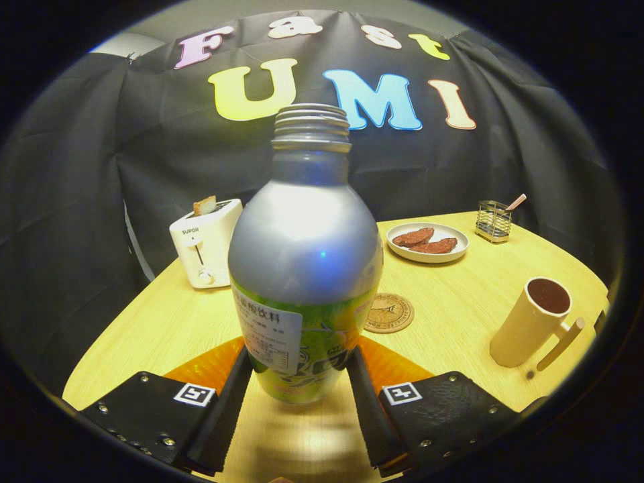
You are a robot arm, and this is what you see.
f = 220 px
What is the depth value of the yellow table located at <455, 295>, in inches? 12.3 in.
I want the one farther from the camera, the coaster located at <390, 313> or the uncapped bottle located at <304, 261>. The coaster.
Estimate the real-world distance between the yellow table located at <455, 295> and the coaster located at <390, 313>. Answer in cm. 13.1 cm.
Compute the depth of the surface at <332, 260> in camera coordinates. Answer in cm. 7.0 cm.
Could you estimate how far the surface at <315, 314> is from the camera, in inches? 2.9 in.
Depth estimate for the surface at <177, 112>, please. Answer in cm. 53.2 cm.
